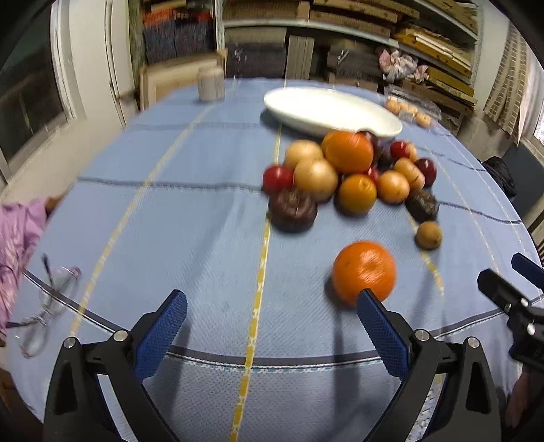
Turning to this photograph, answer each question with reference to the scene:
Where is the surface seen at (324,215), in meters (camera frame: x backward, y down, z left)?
(-0.201, -0.006, -0.051)

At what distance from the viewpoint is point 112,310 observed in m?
0.125

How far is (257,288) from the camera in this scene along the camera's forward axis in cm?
14.9

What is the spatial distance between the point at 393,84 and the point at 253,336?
61.99 inches

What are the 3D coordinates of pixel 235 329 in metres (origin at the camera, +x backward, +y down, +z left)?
(-0.128, 0.072, 0.025)

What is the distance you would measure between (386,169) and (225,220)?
0.691 ft

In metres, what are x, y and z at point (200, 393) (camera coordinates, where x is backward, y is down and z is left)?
(-0.095, 0.108, 0.046)

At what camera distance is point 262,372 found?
0.108 m

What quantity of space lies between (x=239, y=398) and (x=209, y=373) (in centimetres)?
2.6

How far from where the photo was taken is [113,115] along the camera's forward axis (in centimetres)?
97.6

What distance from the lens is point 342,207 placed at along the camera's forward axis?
209mm

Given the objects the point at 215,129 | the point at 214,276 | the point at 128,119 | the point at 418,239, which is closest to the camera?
the point at 214,276

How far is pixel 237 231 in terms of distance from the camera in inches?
7.25

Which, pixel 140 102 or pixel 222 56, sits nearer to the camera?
pixel 222 56

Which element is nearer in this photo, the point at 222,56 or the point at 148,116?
the point at 148,116

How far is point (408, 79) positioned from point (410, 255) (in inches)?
57.15

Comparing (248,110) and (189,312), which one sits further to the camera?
(248,110)

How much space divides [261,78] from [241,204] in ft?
4.503

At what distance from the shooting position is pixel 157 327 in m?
0.073

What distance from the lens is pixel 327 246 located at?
177mm

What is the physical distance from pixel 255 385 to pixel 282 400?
0.065ft

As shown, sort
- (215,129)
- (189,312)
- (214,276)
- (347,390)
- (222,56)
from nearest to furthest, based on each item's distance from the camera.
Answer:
1. (347,390)
2. (189,312)
3. (214,276)
4. (215,129)
5. (222,56)

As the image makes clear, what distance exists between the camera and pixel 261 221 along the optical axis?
19.3cm
